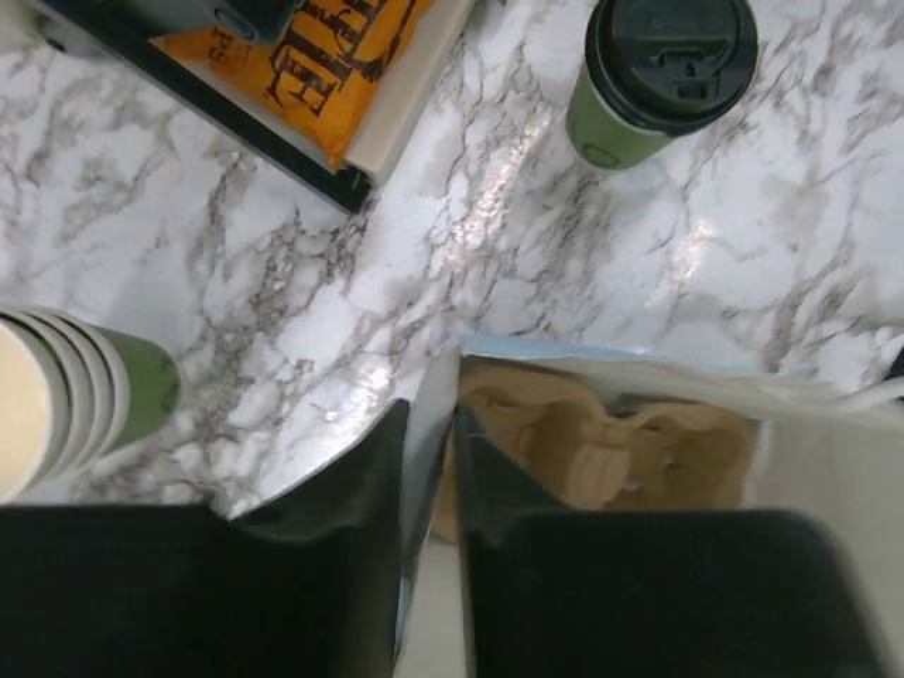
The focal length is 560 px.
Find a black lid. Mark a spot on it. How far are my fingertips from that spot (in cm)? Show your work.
Where the fingertips would meet: at (432, 415), depth ≈ 14.9 cm
Black lid: at (670, 62), depth ≈ 27.5 cm
Ahead = object depth − fingertip depth = 27.5 − 14.9 = 12.6 cm
Right of the fingertips ≈ 11.4 cm
Down from the fingertips ≈ -16.1 cm
Straight-line distance = √(ahead² + right² + down²) = √(12.6² + 11.4² + (-16.1)²) = 23.4 cm
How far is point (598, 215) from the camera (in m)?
0.393
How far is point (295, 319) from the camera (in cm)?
38.0
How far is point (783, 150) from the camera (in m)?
0.402
